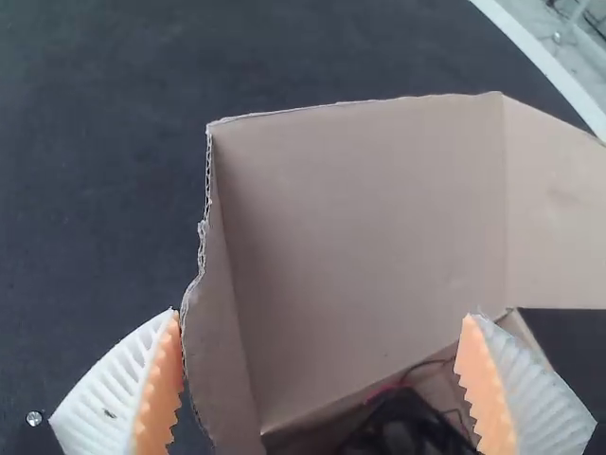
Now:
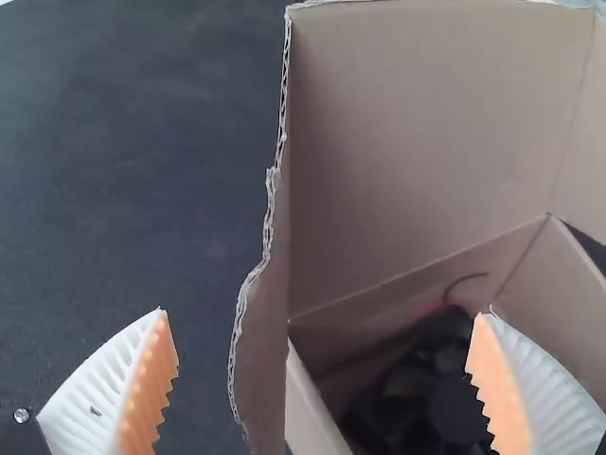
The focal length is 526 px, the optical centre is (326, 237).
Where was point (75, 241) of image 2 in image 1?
[36, 274]
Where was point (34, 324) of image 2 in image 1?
out of view
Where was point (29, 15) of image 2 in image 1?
out of view
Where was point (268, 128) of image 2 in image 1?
hidden
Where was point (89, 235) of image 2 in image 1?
[50, 270]
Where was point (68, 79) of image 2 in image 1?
[37, 83]
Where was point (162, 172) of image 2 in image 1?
[125, 206]
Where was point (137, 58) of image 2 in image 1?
[108, 68]
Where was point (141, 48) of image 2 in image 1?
[113, 57]
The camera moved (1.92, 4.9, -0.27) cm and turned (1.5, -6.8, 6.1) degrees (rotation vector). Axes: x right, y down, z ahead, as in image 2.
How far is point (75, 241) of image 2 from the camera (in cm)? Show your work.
Same point in image 1: (36, 274)
Lens distortion: too large to triangulate
Estimated depth ~ 32.0 cm
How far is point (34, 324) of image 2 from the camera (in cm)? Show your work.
Same point in image 1: out of view, so can't triangulate
Estimated depth ~ 27.7 cm
